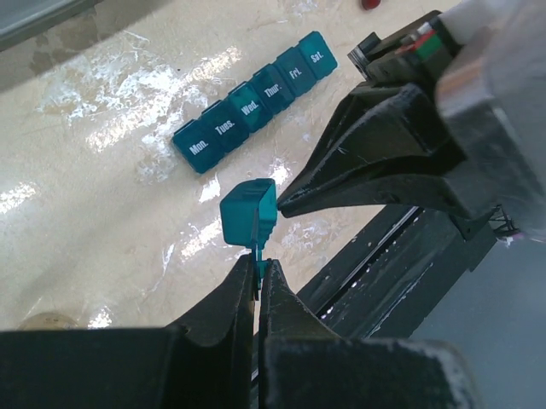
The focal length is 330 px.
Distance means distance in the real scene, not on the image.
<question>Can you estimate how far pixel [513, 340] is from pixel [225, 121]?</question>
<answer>about 0.532 m</answer>
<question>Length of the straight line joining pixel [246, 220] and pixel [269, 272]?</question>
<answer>about 0.052 m</answer>
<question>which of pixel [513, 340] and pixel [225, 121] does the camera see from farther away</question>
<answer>pixel [513, 340]</answer>
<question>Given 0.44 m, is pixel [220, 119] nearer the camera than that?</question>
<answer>yes</answer>
